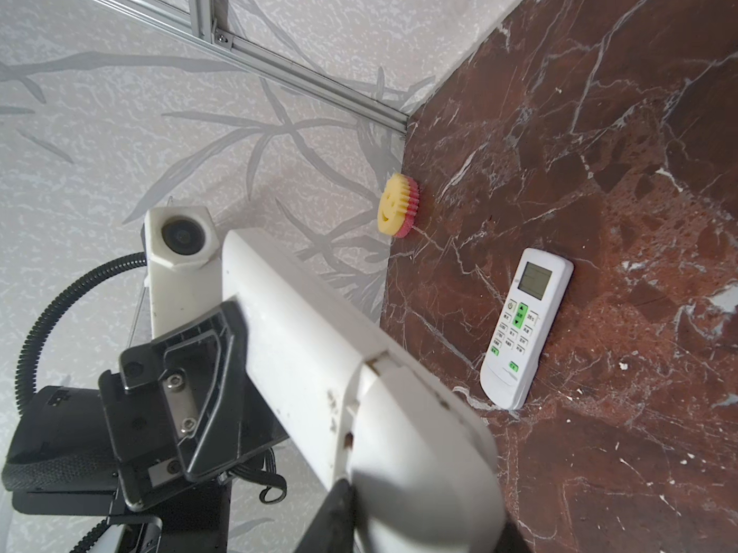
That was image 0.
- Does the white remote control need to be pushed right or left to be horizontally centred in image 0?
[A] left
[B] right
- [A] left
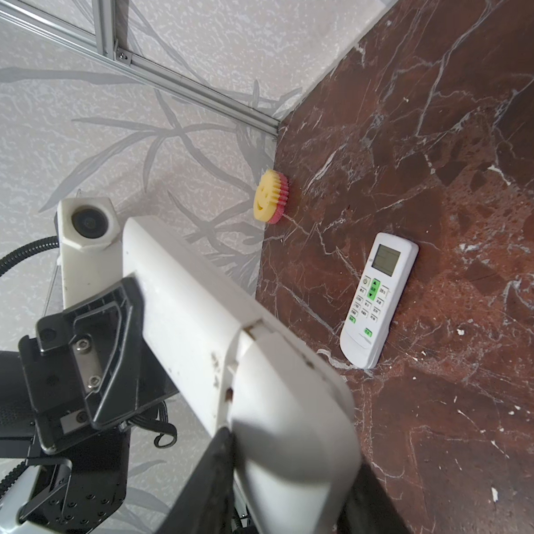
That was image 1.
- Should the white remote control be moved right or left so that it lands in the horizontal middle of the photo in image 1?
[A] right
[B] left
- [B] left
